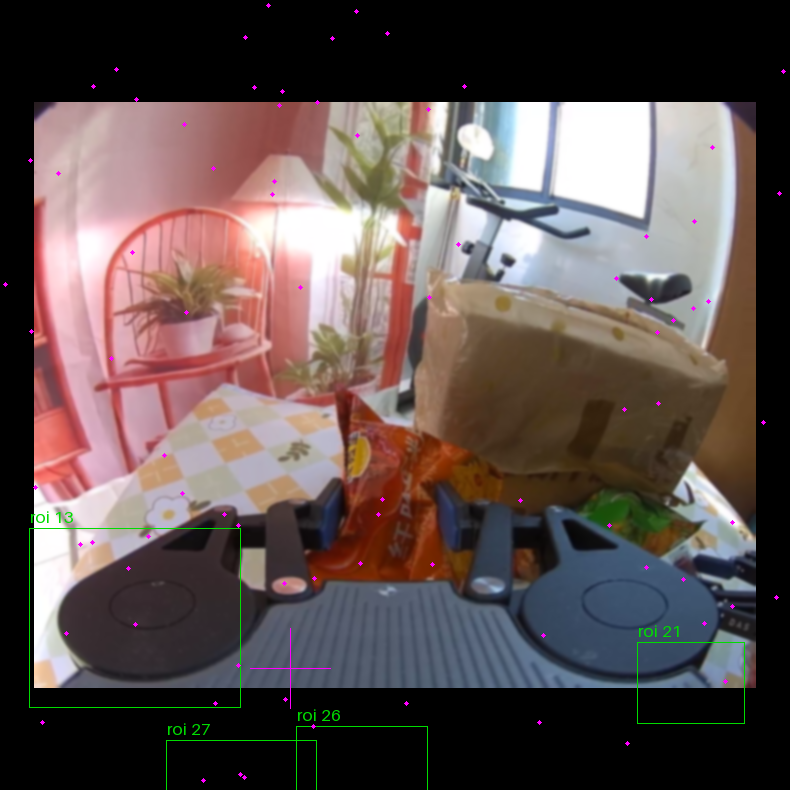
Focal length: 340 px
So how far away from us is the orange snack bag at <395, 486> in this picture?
About 5 inches

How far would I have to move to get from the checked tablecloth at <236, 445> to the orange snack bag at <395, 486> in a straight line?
About 13 inches

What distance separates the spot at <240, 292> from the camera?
About 28 inches

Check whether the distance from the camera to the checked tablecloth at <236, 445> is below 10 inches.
No

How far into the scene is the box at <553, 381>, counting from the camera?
About 9 inches

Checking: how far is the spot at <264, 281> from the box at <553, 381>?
About 29 inches

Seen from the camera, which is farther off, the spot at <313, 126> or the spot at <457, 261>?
The spot at <457, 261>

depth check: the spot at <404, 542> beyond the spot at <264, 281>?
No

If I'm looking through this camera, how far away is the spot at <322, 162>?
About 26 inches

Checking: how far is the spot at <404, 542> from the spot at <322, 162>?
About 34 inches

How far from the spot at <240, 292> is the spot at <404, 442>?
About 28 inches

